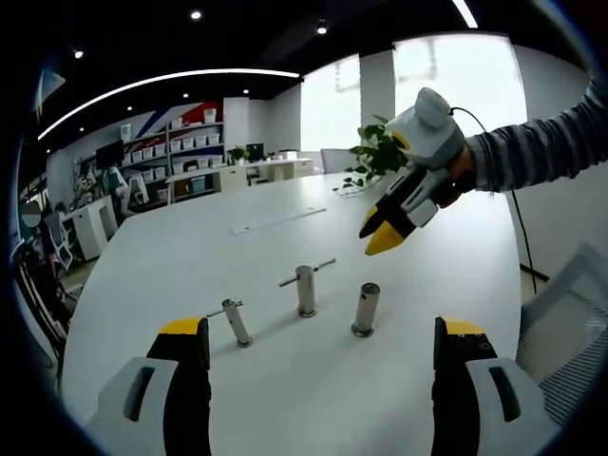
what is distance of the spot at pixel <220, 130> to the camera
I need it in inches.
The depth is 170.9 in.
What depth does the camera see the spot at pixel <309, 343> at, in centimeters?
About 19.5 cm from the camera.
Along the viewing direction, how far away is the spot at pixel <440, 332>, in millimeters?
It's roughly 82 mm from the lens.
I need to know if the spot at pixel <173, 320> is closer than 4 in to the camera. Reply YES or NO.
NO
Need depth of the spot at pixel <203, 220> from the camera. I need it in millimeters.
Roughly 563 mm.
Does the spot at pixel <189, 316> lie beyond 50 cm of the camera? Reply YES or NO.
NO
